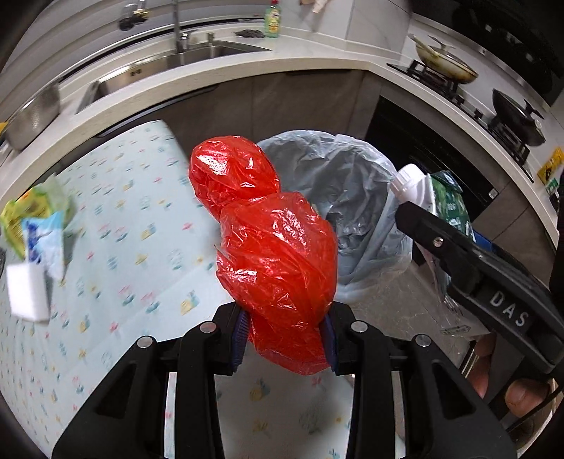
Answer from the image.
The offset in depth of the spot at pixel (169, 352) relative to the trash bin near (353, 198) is -12 in.
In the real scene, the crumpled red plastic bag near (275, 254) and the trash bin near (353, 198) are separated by 13 in, point to point.
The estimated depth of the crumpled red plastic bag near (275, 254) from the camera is 4 in.
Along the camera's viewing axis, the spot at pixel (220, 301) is 7 in out.
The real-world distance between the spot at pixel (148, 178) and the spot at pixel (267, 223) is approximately 10 in.
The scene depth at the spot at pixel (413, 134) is 26 in.
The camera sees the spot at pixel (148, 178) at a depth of 10 in.
